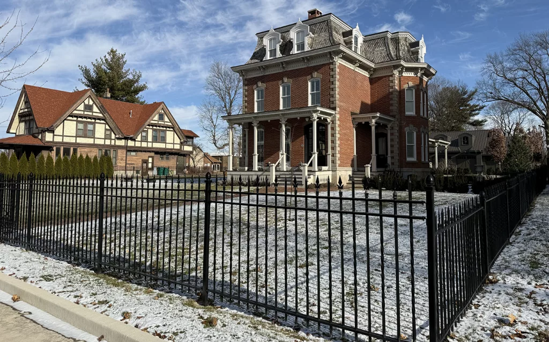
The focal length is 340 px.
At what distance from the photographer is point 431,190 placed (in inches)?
121

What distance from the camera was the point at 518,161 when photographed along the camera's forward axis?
21.5 m

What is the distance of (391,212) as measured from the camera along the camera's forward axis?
35.4 ft

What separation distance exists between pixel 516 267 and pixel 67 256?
26.8 ft

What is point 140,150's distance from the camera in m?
42.7

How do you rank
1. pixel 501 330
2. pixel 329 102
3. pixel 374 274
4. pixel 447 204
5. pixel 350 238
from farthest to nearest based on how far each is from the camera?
pixel 329 102
pixel 447 204
pixel 350 238
pixel 374 274
pixel 501 330

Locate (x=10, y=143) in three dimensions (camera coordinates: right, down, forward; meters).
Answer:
(-24.26, -2.56, 31.52)

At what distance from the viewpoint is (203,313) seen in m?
4.21

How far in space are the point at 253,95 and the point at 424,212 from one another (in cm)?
1774

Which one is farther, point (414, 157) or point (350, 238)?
point (414, 157)

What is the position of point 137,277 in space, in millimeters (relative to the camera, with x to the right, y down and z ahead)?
(-2299, 1782, 5758)

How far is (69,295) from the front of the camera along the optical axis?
489 centimetres

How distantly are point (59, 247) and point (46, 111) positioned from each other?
3556 cm

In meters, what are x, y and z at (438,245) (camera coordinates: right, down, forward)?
(1.62, 0.74, 3.39)

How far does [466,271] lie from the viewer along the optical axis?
4.21 m

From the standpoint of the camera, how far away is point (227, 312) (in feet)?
14.1

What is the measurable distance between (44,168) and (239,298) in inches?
1338

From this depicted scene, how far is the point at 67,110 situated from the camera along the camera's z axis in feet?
118

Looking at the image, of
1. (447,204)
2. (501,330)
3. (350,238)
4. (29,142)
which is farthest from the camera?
(29,142)

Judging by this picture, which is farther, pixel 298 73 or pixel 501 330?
pixel 298 73

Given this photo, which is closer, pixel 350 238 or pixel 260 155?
pixel 350 238

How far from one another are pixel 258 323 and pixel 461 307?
235cm

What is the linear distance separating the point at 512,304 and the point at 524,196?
7.91 m
